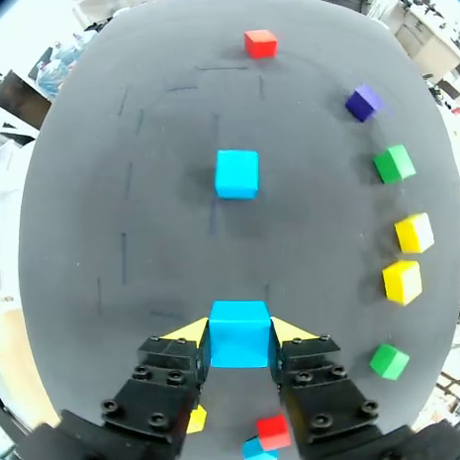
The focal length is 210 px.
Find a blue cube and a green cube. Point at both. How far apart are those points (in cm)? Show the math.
Blue cube: pixel (236, 165), depth: about 14.6 cm
Green cube: pixel (393, 163), depth: about 15.0 cm
Difference across the image: about 15.2 cm
Depth difference = 15.0 - 14.6 = 0.4 cm
Distance = sqrt(difference across the image^2 + depth difference^2) = sqrt(15.2^2 + 0.4^2) = 15.2 cm
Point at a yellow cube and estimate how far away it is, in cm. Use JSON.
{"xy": [402, 276], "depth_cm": 14.3}
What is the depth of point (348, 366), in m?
0.169
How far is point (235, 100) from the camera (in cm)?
18.0
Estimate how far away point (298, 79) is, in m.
0.181
